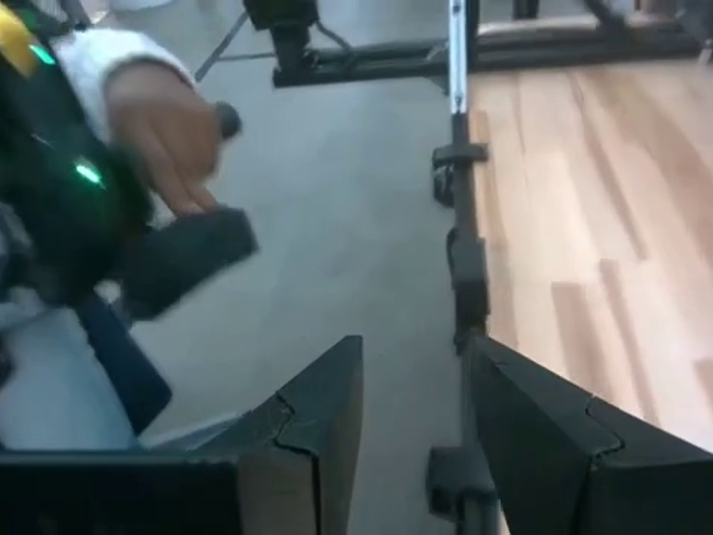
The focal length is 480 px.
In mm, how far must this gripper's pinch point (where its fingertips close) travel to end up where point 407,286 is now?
1336

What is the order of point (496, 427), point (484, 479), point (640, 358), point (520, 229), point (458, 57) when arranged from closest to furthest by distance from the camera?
point (496, 427) → point (484, 479) → point (640, 358) → point (520, 229) → point (458, 57)

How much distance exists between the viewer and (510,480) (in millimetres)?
82

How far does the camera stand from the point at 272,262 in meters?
1.606

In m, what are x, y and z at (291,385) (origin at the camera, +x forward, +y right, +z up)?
(0.078, -0.010, -0.019)

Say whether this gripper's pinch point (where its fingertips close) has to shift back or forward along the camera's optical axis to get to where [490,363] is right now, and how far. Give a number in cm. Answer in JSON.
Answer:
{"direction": "back", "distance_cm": 2.0}

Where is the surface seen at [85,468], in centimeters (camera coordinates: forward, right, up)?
(3.5, -2.0, -1.5)

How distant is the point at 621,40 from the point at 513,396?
741mm

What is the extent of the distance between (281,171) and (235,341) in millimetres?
827

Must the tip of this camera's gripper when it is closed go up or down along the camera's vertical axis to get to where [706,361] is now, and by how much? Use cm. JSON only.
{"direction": "down", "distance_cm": 4.8}

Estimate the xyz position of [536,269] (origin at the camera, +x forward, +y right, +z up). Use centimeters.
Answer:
(41.5, 15.8, -0.2)

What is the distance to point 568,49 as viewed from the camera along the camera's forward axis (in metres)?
0.655

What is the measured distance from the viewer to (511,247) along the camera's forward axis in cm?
43.8

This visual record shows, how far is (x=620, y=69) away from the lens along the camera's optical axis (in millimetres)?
633

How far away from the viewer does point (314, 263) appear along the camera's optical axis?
1570 millimetres

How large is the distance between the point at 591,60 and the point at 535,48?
0.079 metres

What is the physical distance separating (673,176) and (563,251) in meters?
0.162

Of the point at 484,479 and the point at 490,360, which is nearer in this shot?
the point at 490,360

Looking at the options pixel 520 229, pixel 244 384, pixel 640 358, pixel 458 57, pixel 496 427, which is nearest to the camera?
pixel 496 427

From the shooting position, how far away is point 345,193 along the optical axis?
179.8 cm

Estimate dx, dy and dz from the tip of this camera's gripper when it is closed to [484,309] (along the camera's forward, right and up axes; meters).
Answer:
(0.259, 0.085, -0.014)

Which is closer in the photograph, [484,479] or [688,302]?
[484,479]

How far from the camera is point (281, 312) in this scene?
4.764 ft

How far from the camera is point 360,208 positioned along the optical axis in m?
1.722

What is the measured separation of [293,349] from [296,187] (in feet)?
2.476

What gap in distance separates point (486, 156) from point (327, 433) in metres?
0.515

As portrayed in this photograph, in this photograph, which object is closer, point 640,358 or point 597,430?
point 597,430
